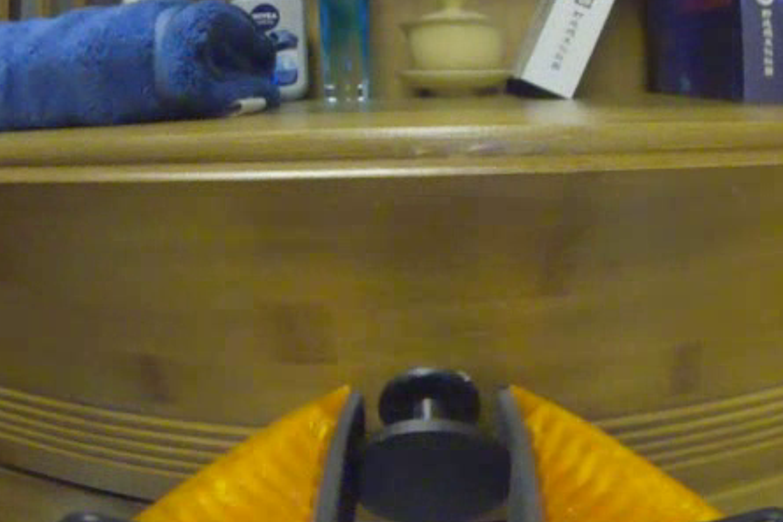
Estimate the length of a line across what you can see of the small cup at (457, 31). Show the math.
Actual size: about 6.6 cm
Edges: (405, 33), (500, 30)
Size in pixels = sqrt((500 - 405)^2 + (33 - 30)^2) = 95 px
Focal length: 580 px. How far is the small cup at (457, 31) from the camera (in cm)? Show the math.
Distance = focal length * actual size / size in pixels = 580 * 6.6 / 95 = 40.3 cm
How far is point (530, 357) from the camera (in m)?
0.141
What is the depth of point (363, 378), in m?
0.140
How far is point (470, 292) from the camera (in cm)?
13.7
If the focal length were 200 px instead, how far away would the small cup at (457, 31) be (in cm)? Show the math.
Distance = focal length * actual size / size in pixels = 200 * 6.6 / 95 = 13.9 cm
